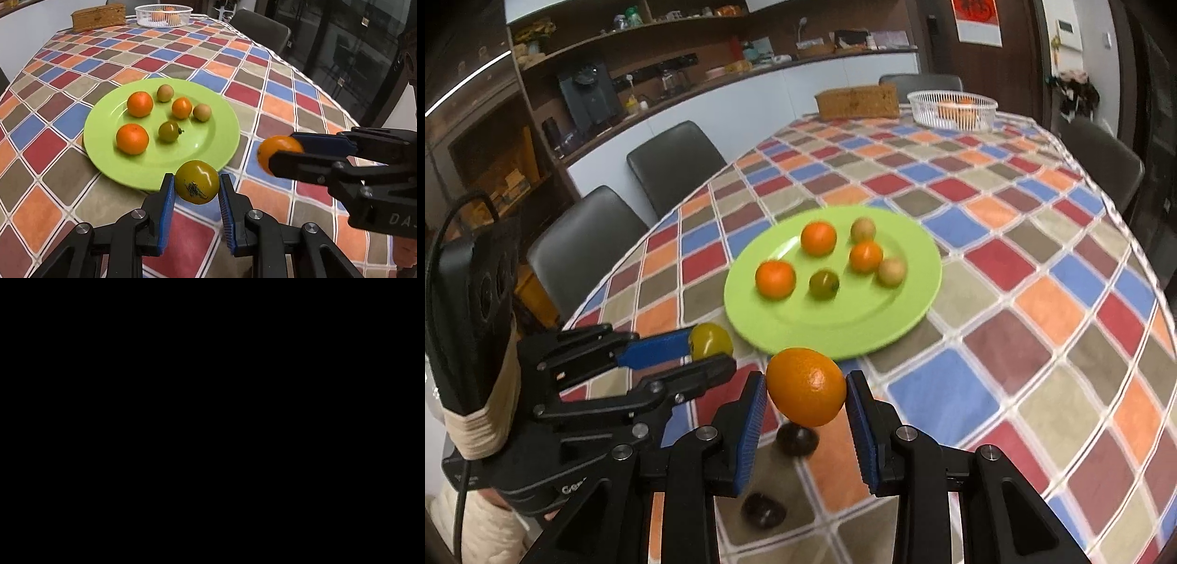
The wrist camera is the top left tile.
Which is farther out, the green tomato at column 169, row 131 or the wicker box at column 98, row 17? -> wicker box
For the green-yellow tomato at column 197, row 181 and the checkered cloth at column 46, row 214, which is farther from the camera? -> checkered cloth
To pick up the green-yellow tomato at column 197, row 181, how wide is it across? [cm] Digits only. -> 2.8
